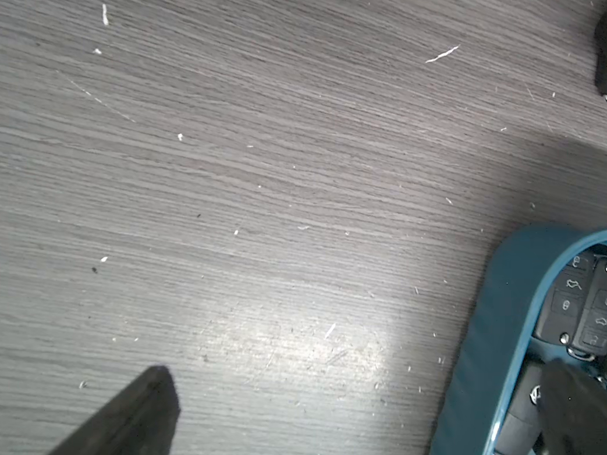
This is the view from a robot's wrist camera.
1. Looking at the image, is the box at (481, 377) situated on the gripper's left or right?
Right.
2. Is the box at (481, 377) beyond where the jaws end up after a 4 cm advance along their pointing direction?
Yes.
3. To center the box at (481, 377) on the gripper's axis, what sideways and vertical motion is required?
Right 7.2 cm and down 10.6 cm.
